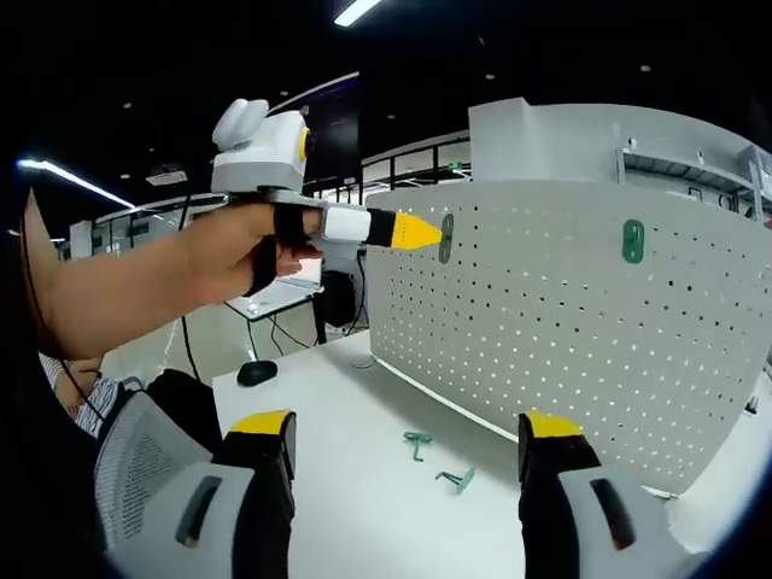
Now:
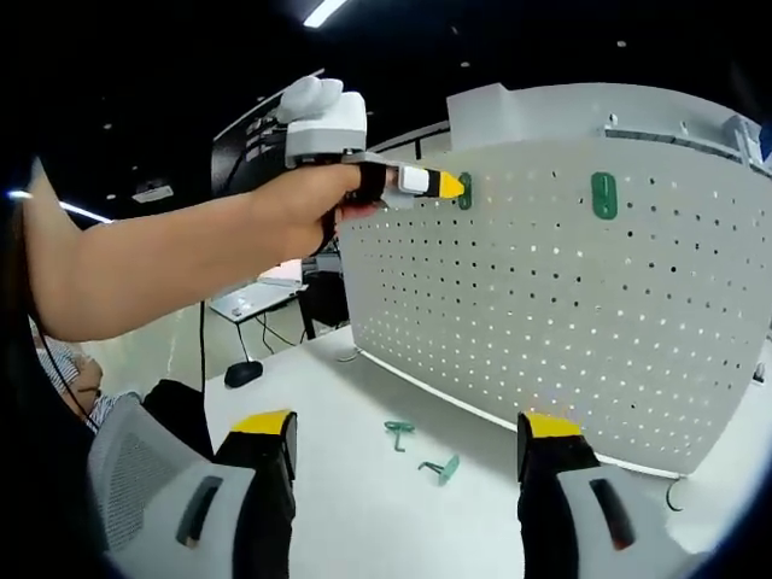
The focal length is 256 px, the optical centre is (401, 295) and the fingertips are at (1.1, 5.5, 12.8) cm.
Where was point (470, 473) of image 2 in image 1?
[486, 485]
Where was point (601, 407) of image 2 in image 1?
[607, 429]
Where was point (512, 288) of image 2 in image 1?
[522, 311]
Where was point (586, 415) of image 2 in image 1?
[593, 435]
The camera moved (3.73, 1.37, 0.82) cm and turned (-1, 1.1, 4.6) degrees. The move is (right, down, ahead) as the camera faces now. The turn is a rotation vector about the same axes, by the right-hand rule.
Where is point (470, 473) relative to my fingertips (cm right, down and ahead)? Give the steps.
In image 1: (486, 485)
Lens distortion: too large to triangulate
Depth by eye ≈ 25.1 cm
Right of the camera ≈ 8.5 cm
Down from the camera ≈ 22.0 cm
Offset = (right, down, depth) - fingertips = (8.5, 22.0, 25.1) - (1.1, 5.5, 12.8) = (7.4, 16.5, 12.3) cm
Is that point where the fingertips would close? no
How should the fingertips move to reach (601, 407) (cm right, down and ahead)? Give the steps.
In image 1: (607, 429)
Lens distortion: too large to triangulate
Depth by eye ≈ 20.7 cm
Right of the camera ≈ 23.2 cm
Down from the camera ≈ 13.0 cm
Offset = (right, down, depth) - fingertips = (23.2, 13.0, 20.7) - (1.1, 5.5, 12.8) = (22.1, 7.5, 7.9) cm
Is that point where the fingertips would close? no
